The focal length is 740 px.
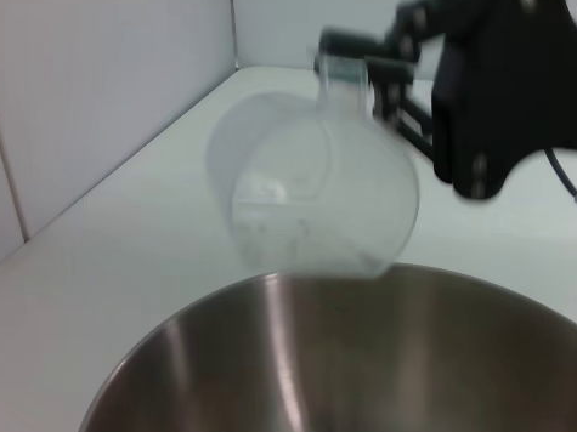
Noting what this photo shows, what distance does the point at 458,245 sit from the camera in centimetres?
53.3

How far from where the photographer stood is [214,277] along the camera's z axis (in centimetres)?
51.4

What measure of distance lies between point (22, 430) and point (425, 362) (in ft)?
0.722

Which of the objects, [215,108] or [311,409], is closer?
[311,409]

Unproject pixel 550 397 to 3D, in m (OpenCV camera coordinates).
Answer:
(0.115, 0.080, 0.331)

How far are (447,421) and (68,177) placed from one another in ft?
1.210

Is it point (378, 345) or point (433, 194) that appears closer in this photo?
point (378, 345)

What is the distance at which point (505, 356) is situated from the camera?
0.347 meters

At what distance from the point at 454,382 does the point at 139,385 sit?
6.04 inches

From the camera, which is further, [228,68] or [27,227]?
[228,68]

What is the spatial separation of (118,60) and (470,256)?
1.109ft

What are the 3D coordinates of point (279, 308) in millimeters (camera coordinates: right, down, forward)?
(-4, 46, 365)

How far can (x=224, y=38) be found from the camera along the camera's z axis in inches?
32.53

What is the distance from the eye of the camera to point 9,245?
544mm

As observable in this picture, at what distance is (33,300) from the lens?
501 millimetres

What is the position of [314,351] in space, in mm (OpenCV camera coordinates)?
(13, 68, 373)

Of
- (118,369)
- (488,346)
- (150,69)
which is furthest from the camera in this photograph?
(150,69)

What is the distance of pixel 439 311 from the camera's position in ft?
1.189

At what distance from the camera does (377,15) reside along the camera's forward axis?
2.589 feet

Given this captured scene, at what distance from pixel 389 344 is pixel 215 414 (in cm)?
9.3

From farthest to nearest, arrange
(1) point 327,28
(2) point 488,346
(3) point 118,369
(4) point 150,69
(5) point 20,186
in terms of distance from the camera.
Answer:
(1) point 327,28 > (4) point 150,69 > (5) point 20,186 > (2) point 488,346 > (3) point 118,369

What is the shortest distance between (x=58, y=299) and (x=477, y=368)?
285mm

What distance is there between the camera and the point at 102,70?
61.7 centimetres
